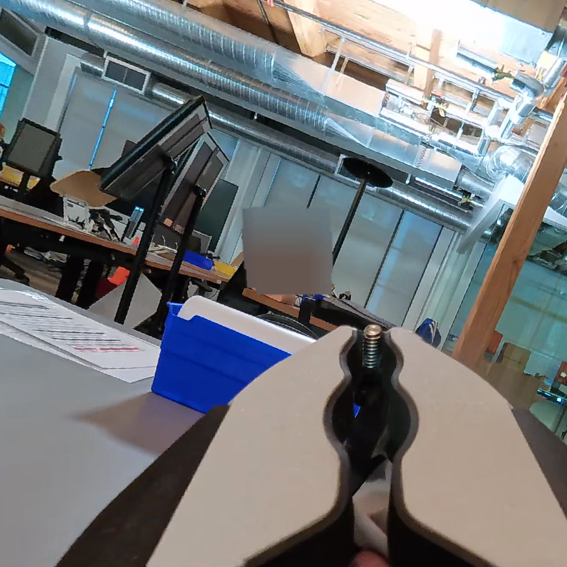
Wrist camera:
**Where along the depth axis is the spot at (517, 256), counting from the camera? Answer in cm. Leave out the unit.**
275.0

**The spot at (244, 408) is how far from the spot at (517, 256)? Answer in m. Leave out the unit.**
3.088

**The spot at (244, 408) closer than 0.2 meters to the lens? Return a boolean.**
true

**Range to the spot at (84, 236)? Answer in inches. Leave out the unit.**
106.0

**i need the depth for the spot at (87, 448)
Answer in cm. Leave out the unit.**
36.0

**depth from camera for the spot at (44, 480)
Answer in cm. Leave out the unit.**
30.1

